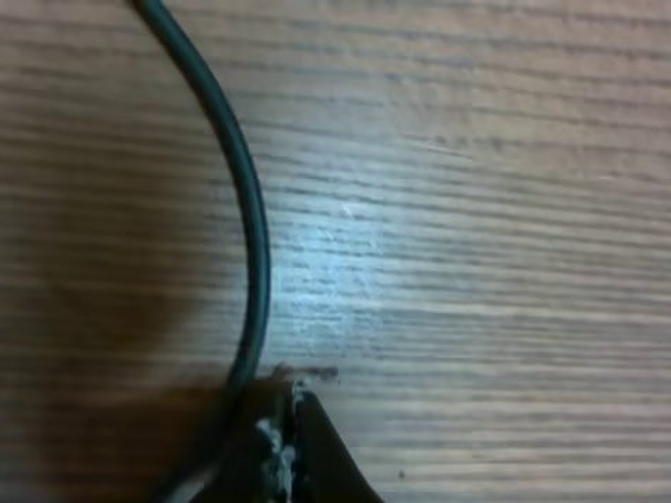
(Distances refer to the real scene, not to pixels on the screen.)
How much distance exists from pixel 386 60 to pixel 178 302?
7.0cm

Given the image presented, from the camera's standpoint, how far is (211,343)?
3.66 inches

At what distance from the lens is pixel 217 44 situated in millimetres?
93

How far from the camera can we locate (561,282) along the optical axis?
0.116 m

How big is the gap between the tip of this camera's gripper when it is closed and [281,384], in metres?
0.006

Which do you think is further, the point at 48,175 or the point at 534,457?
the point at 534,457

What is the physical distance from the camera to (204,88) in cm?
9.0

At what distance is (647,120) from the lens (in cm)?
12.2

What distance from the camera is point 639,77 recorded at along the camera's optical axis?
0.399ft

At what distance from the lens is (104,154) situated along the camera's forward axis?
87 mm

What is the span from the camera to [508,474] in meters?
0.112

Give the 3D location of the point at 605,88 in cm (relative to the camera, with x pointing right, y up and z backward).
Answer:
(6.7, 4.1, -11.9)

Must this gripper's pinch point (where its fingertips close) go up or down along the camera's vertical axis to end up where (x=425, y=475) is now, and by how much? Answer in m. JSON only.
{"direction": "down", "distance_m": 0.018}

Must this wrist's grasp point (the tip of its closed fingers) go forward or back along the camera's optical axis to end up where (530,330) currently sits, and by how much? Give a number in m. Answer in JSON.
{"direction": "forward", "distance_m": 0.019}

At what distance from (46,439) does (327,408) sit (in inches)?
2.26

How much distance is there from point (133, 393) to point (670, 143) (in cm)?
14.4

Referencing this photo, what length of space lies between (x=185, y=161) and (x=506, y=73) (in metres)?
0.078

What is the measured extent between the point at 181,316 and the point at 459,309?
63mm

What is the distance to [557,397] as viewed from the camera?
116 millimetres

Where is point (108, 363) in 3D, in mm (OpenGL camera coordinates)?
(-46, -23, -87)

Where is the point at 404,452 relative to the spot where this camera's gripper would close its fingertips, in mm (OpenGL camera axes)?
(25, -12, -10)

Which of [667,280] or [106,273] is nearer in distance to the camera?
[106,273]

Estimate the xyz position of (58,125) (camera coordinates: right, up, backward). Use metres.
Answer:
(-0.054, 0.025, -0.084)

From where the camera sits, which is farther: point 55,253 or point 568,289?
point 568,289

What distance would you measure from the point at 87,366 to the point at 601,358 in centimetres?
12.1
